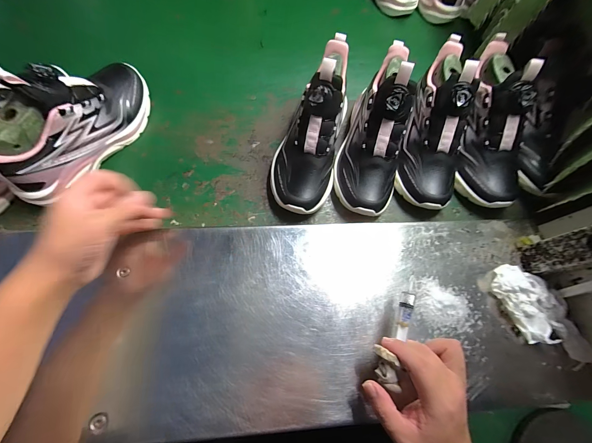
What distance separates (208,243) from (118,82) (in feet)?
0.927

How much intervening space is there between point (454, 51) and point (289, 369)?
1.614 feet

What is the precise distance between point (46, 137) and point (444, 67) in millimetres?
536

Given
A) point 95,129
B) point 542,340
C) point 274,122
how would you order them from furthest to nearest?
point 274,122, point 95,129, point 542,340

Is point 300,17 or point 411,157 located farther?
point 300,17

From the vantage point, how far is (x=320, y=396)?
0.994 feet

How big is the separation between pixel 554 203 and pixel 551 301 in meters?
0.132

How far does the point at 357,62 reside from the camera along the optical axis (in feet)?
1.735

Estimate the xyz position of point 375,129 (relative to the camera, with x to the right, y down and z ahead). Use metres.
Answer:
(0.110, -0.127, 0.375)

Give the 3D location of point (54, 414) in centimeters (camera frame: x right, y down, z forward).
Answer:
(-26.6, 21.3, 29.8)

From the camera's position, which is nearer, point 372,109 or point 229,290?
point 229,290

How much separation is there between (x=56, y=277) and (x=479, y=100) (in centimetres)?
56.5

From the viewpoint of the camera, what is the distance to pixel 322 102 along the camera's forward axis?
13.52 inches

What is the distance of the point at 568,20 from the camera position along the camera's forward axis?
15.60 inches

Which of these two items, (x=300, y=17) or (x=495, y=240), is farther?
(x=300, y=17)

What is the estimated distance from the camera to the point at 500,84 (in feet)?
1.241

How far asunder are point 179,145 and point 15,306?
0.291 metres

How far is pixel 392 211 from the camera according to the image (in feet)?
1.400

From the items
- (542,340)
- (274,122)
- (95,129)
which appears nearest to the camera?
(542,340)

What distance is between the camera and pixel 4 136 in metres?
0.296

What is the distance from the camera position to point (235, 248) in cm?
35.6

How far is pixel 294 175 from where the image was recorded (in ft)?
1.268

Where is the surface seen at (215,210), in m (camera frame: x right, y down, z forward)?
(-0.121, -0.017, 0.407)
